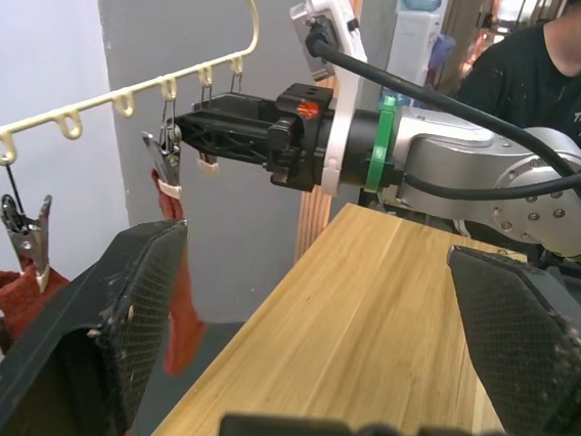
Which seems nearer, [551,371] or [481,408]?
[551,371]

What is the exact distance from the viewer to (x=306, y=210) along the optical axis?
0.604 metres

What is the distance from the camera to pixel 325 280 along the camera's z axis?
0.488 m

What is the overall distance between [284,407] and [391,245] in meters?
0.292

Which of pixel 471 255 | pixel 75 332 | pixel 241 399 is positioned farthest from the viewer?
pixel 241 399

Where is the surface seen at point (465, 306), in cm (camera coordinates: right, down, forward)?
(4.3, 2.2, 9.8)

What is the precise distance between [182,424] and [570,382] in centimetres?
32.5

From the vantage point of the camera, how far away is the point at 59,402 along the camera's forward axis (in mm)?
58

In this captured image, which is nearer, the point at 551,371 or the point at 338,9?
the point at 551,371

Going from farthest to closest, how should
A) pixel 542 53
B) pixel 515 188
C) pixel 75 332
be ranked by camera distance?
pixel 542 53, pixel 515 188, pixel 75 332

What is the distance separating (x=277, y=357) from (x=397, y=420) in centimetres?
12.0

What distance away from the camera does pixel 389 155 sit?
0.235 metres

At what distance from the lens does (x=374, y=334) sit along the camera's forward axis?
41.8cm

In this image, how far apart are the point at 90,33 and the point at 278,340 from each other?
0.778 m

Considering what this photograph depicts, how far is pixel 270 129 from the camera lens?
218 mm

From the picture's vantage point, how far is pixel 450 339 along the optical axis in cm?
42.2

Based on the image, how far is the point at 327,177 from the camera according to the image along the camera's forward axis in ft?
0.750

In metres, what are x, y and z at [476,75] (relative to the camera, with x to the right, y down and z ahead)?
(0.441, -0.339, 0.956)

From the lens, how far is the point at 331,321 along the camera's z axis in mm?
431

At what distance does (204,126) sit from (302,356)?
9.74 inches

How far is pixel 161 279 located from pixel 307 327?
358mm

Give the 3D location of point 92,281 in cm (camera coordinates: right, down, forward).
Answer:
(-3.4, 1.1, 6.8)

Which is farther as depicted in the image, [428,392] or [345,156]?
[428,392]
